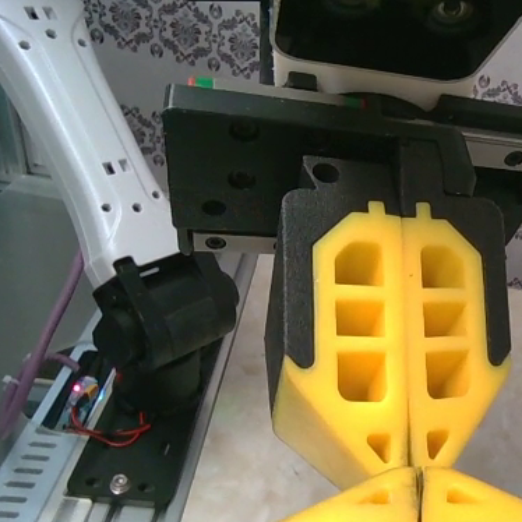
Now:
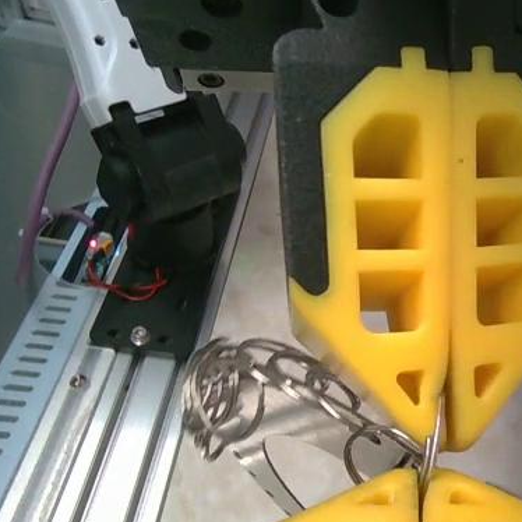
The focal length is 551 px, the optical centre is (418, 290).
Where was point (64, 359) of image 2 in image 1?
[37, 512]
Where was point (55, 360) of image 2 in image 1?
[27, 514]
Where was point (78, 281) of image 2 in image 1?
[59, 427]
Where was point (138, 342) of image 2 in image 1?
[118, 491]
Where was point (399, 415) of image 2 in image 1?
moved
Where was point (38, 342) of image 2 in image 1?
[11, 495]
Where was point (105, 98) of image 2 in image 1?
[110, 256]
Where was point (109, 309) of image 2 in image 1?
[89, 456]
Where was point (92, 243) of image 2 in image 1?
[76, 388]
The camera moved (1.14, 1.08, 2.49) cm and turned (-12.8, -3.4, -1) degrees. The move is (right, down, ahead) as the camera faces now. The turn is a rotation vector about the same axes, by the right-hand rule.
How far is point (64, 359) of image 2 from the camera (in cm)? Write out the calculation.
In image 1: (37, 512)
Lens distortion: too large to triangulate
Depth by eye ≈ 38.2 cm
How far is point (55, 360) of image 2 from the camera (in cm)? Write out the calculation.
In image 1: (27, 514)
Lens distortion: too large to triangulate
Depth by eye ≈ 38.0 cm
